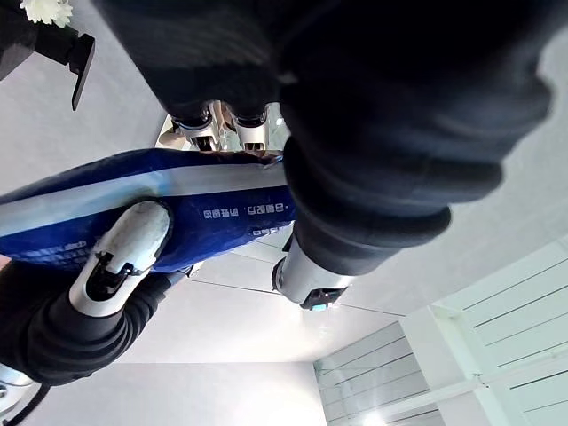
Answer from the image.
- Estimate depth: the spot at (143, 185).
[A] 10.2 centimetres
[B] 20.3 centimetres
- [A] 10.2 centimetres
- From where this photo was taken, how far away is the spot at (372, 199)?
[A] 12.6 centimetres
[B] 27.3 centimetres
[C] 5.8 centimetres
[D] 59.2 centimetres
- [C] 5.8 centimetres
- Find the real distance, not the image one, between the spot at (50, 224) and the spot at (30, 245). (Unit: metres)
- 0.012 metres
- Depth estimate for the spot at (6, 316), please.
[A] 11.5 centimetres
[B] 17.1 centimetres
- [A] 11.5 centimetres
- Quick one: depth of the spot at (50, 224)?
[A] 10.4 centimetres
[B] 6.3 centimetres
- [A] 10.4 centimetres
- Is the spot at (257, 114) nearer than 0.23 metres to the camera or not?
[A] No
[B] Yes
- [B] Yes
